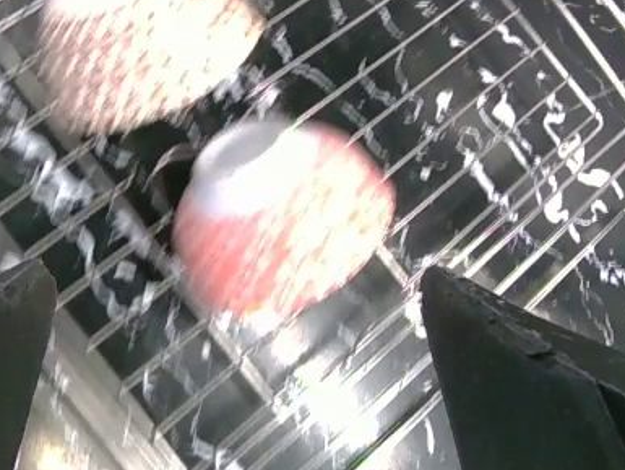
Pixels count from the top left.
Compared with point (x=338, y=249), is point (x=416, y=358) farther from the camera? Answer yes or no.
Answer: yes
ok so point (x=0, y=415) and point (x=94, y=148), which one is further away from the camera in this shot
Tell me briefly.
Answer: Probably point (x=94, y=148).
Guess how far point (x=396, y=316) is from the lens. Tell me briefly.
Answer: The depth is 16.7 inches.
